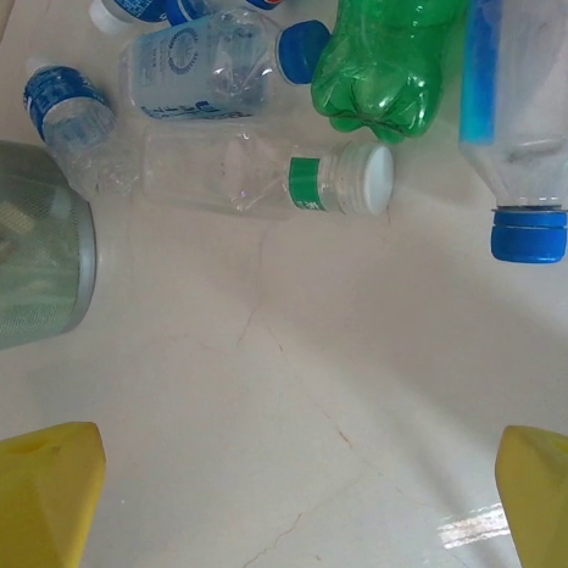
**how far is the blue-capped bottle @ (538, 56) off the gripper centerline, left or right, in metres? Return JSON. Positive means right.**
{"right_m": 0.090}

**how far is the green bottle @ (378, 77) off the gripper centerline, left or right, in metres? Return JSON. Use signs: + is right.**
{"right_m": 0.034}

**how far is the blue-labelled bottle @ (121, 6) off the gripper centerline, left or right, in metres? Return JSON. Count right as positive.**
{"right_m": -0.128}

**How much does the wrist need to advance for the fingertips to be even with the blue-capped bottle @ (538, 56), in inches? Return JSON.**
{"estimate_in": 5.1}

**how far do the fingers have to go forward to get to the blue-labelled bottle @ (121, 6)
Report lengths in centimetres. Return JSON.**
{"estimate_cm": 32.1}

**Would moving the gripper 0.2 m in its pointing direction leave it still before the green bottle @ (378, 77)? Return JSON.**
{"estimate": false}

